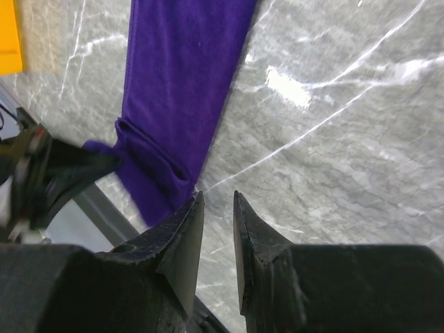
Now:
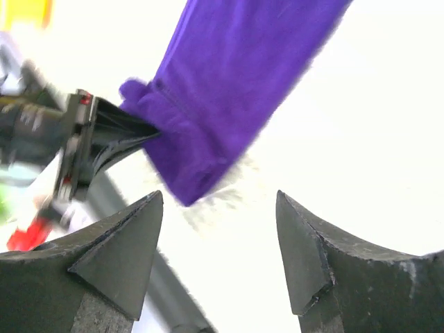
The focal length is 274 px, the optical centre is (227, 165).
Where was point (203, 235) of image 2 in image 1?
hidden
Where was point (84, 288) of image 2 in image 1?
on the gripper
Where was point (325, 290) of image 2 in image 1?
on the gripper
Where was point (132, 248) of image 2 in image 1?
on the gripper
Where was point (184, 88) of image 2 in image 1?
[144, 119]
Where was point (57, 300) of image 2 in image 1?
on the gripper
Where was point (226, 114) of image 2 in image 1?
[181, 138]
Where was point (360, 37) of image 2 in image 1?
[261, 62]
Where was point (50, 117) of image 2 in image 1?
moved
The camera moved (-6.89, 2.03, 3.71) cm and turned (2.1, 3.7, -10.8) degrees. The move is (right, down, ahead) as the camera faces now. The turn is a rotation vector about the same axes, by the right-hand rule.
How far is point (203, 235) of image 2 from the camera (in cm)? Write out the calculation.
In image 1: hidden, so can't triangulate
Depth by eye ≈ 35.7 cm
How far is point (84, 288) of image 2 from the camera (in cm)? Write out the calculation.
In image 1: it moves with the camera, so can't triangulate
Depth by eye ≈ 7.0 cm
